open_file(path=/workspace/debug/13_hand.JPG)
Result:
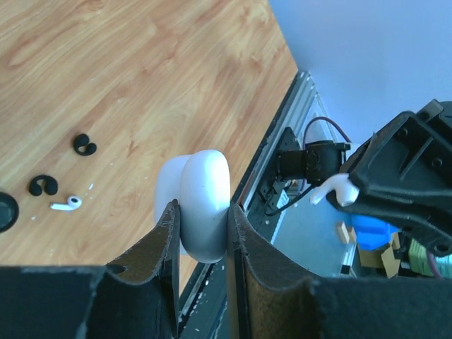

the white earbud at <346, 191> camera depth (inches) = 7.1
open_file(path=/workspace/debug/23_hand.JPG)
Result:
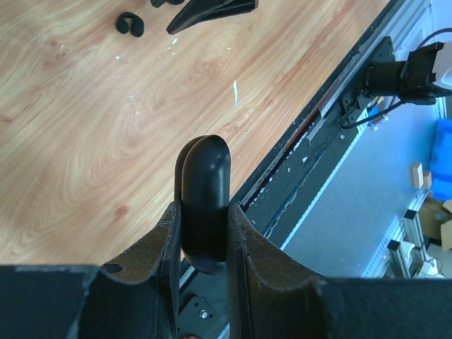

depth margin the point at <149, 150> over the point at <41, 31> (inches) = 3.5
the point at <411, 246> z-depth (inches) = 36.2
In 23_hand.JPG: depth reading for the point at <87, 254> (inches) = 12.5
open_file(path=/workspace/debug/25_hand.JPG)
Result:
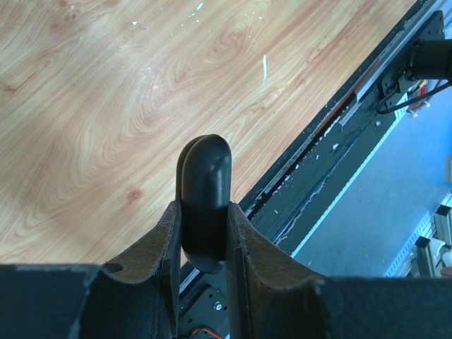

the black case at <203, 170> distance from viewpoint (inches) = 5.2
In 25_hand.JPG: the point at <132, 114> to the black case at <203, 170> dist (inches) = 7.1
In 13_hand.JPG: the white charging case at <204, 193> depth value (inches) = 5.1
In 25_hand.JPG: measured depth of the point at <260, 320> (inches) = 2.5
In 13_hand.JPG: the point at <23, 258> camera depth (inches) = 11.5
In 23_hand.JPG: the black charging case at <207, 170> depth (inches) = 5.2
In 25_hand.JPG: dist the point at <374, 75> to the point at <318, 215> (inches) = 9.5
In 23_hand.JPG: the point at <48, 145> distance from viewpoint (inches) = 10.8
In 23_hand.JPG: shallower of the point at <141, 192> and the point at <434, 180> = point at <141, 192>
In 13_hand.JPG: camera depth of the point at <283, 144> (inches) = 27.2
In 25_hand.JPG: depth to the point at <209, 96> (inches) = 13.0
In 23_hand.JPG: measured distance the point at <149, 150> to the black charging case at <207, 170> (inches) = 8.9
